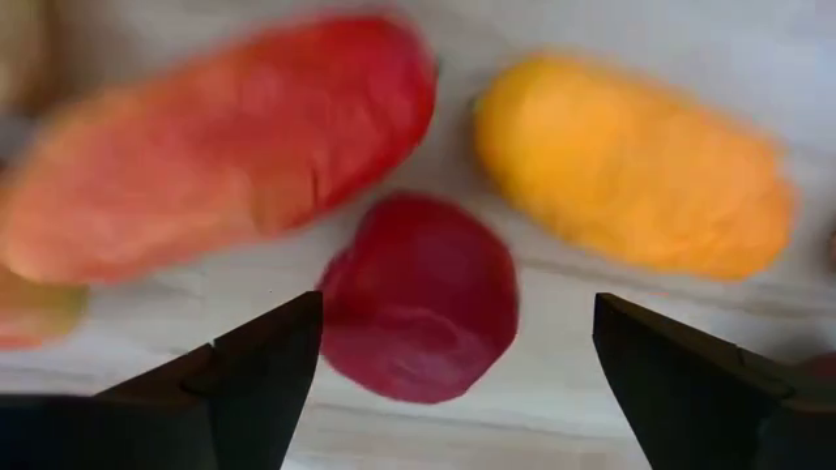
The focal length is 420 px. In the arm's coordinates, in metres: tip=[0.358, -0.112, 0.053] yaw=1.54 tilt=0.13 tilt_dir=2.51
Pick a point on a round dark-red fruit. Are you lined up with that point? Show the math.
Round dark-red fruit: pixel (418, 299)
Going straight down, the gripper lands at: (458, 305)
Offset right in the picture ~ -0.010 m
Offset up in the picture ~ 0.003 m
Picture right, in the arm's axes = (cos(yaw), sin(yaw)) = (cos(1.54), sin(1.54)) = (0.031, 1.000)
Picture up, in the arm's axes = (-sin(yaw), cos(yaw)) = (-1.000, 0.031)
Move = offset right * picture right + offset up * picture up = -0.010 * (0.031, 1.000) + 0.003 * (-1.000, 0.031) = (-0.003, -0.010) m
Target = tip + move = (0.358, -0.112) + (-0.003, -0.010) = (0.355, -0.122) m
Length of the move = sqrt((-0.003)**2 + (-0.010)**2) = 0.010 m
Lined up (within 0.02 m)? 0.010 < 0.02, so yes
